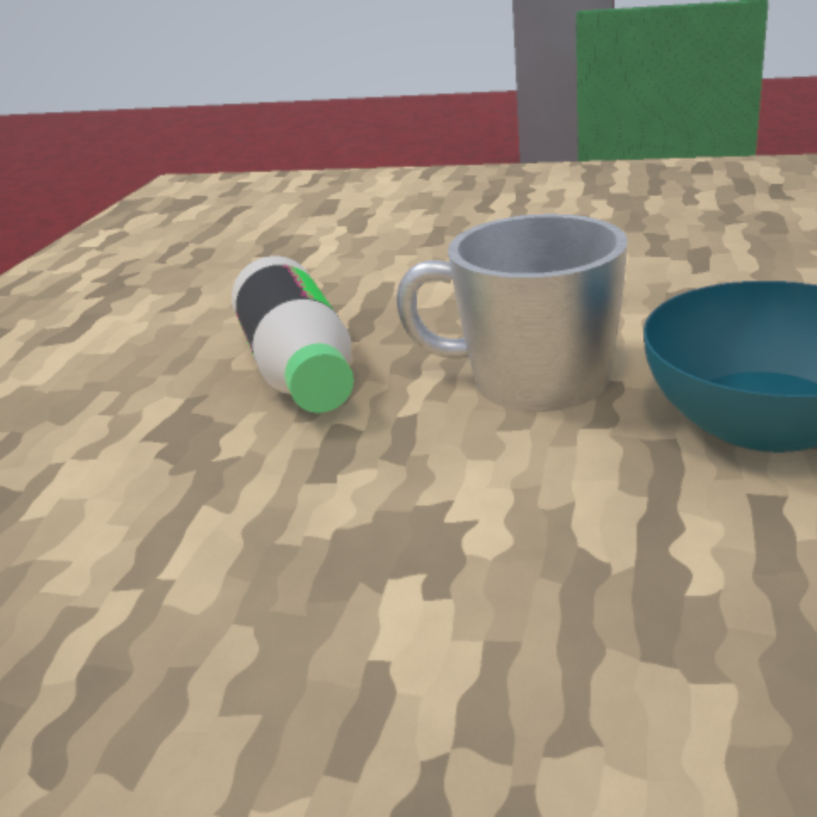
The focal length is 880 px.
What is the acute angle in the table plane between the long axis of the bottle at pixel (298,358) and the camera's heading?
15°

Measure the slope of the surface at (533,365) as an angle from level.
83°

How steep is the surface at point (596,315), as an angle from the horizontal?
84°

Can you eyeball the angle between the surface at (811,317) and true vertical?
22°

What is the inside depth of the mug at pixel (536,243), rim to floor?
2.7 inches

